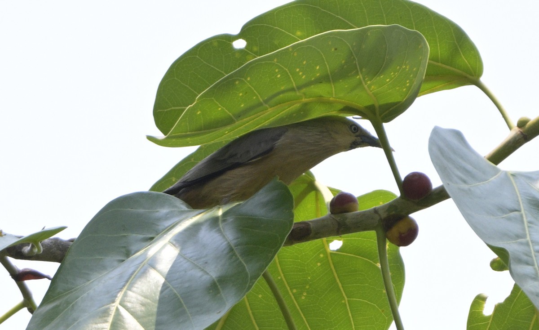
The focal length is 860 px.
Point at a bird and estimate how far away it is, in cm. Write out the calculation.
Pixel: (267, 159)
Opposite edges: (166, 193), (360, 127)
Size in pixels = √((360 − 166)² + (193 − 127)²) = 205 px
Real size ≈ 13.0 cm
Distance = focal length × real size ÷ size in pixels = 860 × 13.0 ÷ 205 = 54.5 cm
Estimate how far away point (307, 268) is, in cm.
48.3
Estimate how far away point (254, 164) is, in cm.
54.3
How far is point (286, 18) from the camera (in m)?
0.41
